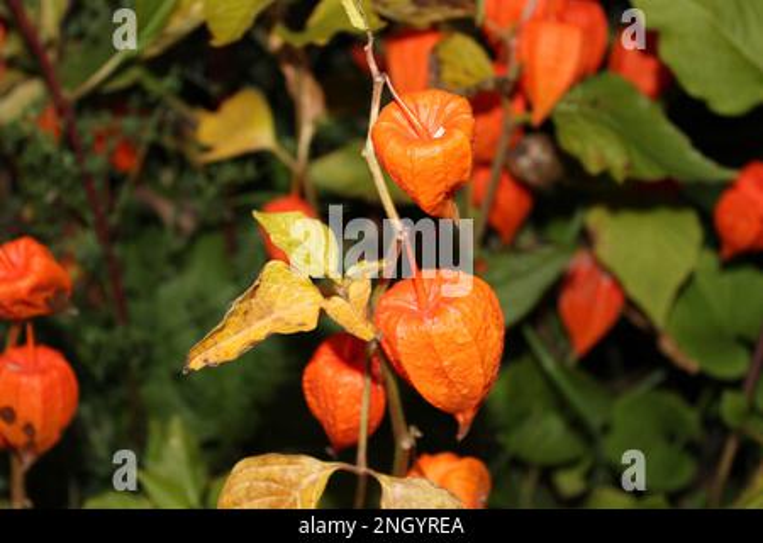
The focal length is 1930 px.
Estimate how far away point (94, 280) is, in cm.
100.5
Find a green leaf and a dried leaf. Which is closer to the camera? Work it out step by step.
Green leaf: at (628, 134), depth ≈ 84.4 cm
Dried leaf: at (260, 316), depth ≈ 62.3 cm
Comparison: 62.3 < 84.4
Answer: dried leaf
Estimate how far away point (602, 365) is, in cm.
110.5
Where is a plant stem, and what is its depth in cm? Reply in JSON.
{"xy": [363, 433], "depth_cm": 66.8}
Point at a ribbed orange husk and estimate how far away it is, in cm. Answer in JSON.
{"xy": [445, 338], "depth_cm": 61.6}
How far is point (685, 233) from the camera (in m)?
0.922
